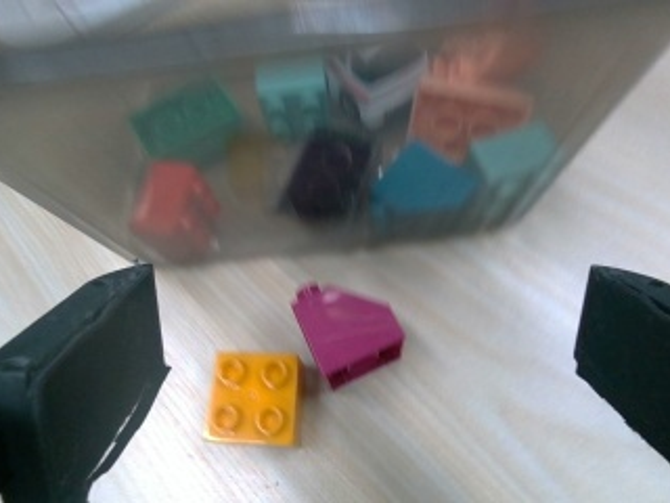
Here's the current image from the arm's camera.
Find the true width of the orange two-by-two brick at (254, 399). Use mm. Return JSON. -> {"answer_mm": 33}
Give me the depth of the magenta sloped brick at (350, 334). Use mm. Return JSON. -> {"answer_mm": 157}
